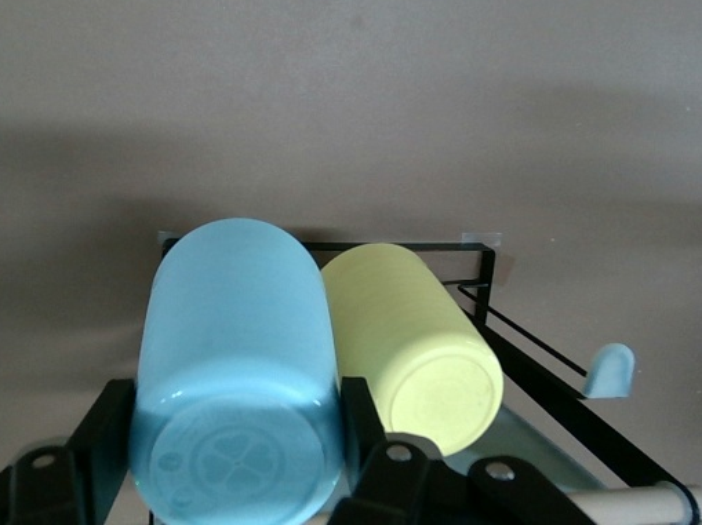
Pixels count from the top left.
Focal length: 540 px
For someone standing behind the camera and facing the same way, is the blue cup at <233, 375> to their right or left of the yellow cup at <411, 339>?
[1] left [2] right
[1]
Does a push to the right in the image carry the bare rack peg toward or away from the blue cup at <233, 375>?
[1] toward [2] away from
[2]
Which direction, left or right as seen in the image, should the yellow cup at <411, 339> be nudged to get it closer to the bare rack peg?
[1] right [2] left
[1]
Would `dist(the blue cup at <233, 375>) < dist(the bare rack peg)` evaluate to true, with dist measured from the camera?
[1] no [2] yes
[2]
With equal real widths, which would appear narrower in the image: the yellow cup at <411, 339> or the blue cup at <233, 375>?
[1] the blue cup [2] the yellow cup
[2]
